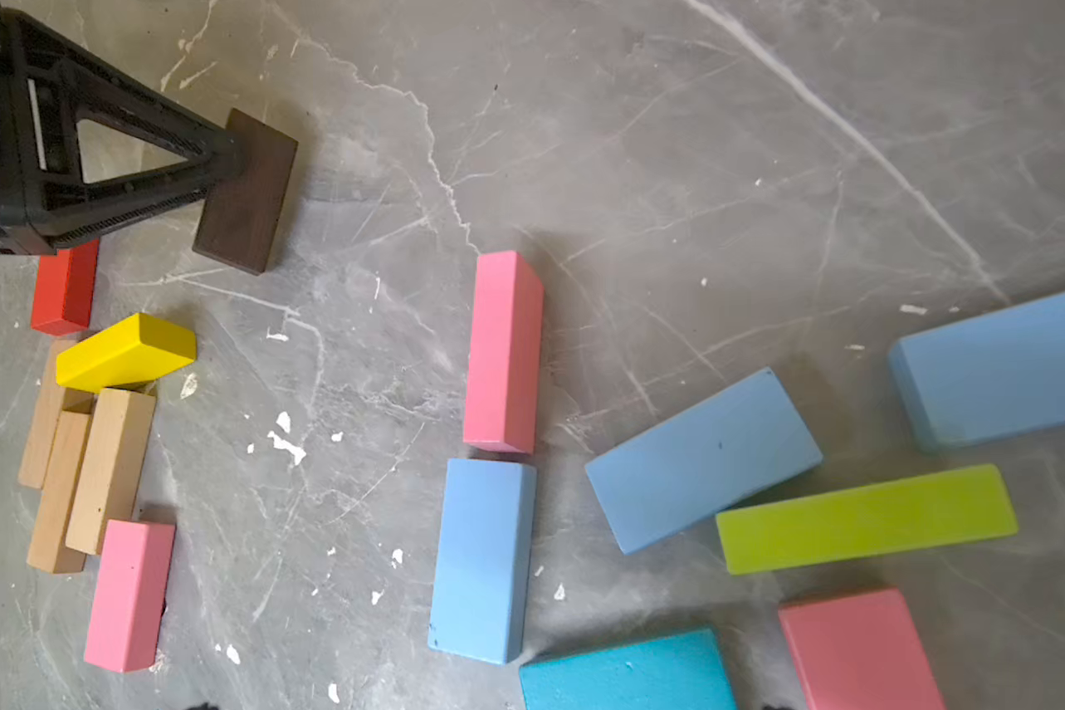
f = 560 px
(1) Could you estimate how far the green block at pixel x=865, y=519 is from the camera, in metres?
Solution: Around 0.134 m
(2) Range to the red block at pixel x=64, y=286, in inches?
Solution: Around 12.3 in
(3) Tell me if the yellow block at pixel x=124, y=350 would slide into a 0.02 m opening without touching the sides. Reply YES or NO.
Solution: NO
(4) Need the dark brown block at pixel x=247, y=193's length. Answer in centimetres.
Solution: Around 6.3 cm
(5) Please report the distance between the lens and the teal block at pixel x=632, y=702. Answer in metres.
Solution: Around 0.159 m
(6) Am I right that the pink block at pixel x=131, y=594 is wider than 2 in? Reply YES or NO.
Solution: NO
